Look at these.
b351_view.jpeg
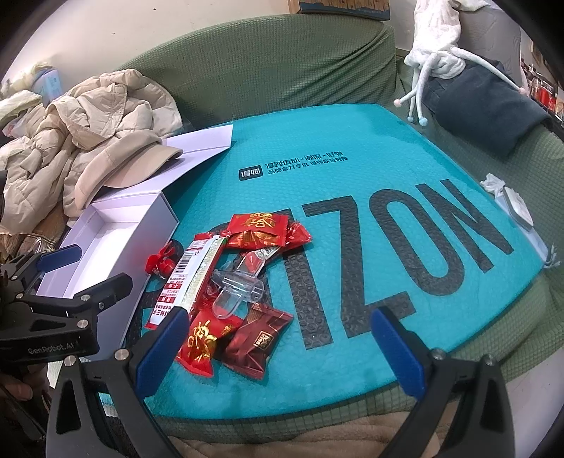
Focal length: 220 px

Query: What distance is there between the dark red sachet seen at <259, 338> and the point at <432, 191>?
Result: Approximately 31.5 centimetres.
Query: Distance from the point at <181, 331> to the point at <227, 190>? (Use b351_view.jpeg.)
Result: Around 26.2 centimetres, point to point.
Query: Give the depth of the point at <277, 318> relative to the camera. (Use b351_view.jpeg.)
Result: Somewhere near 19.0 centimetres.
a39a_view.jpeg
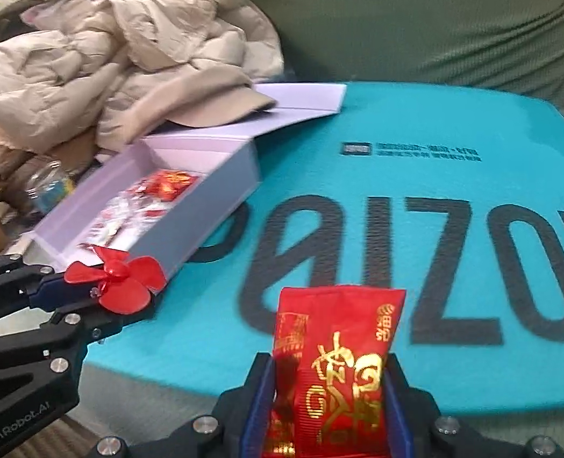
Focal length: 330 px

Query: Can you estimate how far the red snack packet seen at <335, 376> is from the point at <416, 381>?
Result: Roughly 12.7 centimetres in a straight line.
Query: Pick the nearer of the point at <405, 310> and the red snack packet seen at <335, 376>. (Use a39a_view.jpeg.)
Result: The red snack packet seen at <335, 376> is closer to the camera.
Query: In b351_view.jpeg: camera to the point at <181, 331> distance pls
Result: It's 9.8 centimetres away.
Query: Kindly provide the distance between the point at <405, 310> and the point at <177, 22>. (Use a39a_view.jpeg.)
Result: About 72.9 centimetres apart.
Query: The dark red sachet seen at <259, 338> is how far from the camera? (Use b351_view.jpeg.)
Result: I'd say 17.2 centimetres.
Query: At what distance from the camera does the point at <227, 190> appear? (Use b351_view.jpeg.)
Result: 32.3 centimetres from the camera.
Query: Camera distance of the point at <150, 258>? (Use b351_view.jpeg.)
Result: Somewhere near 21.8 centimetres.
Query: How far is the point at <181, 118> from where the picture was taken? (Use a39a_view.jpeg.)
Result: 44.3 centimetres or so.
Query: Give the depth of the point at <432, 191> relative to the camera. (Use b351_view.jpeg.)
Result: It's about 26.9 centimetres away.
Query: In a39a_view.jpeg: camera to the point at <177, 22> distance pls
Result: Its depth is about 60.9 centimetres.
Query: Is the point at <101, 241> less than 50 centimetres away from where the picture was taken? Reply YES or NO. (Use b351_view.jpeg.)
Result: YES.
